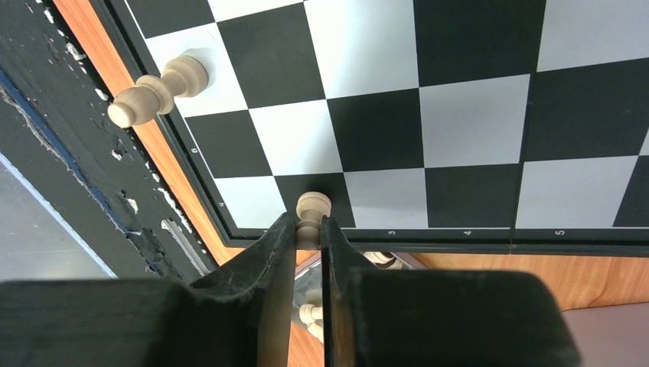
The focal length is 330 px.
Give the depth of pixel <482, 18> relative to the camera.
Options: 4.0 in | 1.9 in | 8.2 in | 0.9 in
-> 4.0 in
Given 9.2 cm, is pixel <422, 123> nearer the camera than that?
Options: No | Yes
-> No
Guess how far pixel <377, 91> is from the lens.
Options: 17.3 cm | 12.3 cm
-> 12.3 cm
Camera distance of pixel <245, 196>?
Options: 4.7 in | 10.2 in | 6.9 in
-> 6.9 in
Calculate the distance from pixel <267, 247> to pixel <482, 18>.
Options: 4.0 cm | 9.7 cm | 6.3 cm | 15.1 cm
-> 9.7 cm
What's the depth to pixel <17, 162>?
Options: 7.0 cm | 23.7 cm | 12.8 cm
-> 23.7 cm
